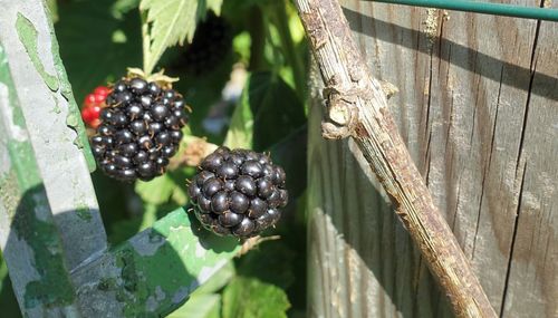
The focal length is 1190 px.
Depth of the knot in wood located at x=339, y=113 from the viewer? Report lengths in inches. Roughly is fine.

about 10 inches

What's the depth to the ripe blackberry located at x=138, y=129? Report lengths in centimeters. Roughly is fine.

about 30 centimeters

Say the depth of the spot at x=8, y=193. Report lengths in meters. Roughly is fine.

about 0.23 meters

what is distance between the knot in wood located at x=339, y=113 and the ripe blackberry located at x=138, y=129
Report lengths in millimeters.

about 66 millimeters

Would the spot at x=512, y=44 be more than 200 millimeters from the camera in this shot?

yes

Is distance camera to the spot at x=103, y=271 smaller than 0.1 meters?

no

